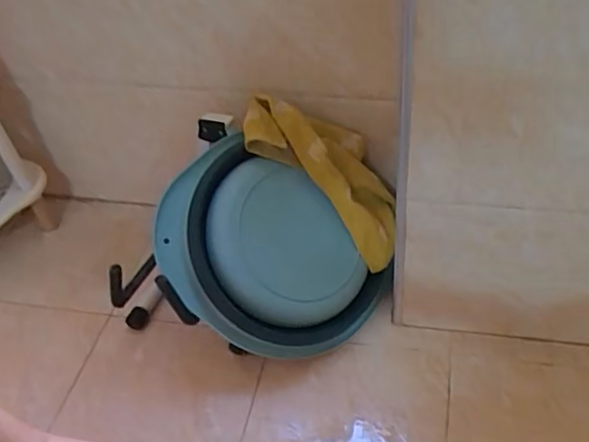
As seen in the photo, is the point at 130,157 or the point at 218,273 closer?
the point at 218,273

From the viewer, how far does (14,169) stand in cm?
108.4

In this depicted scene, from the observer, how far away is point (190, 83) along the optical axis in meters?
0.972

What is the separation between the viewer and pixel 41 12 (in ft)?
3.087

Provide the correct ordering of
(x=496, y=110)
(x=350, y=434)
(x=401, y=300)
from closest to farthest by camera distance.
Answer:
(x=496, y=110) < (x=350, y=434) < (x=401, y=300)

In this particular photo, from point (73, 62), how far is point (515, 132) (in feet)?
2.428

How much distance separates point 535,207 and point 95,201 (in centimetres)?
88.7

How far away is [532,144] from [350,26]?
329mm

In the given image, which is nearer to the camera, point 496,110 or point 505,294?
point 496,110

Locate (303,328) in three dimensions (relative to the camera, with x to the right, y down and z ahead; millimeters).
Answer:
(15, 163, 857)

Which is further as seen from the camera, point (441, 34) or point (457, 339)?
point (457, 339)

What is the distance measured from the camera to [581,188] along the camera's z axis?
0.671m

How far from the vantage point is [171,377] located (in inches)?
35.84

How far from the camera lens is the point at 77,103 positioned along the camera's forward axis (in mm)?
1054

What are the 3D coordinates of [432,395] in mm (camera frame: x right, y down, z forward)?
(209, 264, 834)

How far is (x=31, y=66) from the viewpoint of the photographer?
40.17 inches

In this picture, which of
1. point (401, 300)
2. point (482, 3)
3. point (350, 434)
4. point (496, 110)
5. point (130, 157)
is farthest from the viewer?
point (130, 157)

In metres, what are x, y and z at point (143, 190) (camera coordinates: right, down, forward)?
(-0.300, -0.059, 1.168)

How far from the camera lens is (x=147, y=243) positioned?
117.9 cm

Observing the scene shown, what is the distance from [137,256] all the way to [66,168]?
224 millimetres

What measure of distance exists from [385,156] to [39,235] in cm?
70.3

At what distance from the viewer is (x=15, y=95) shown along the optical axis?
1126 millimetres

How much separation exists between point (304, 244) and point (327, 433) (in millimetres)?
277
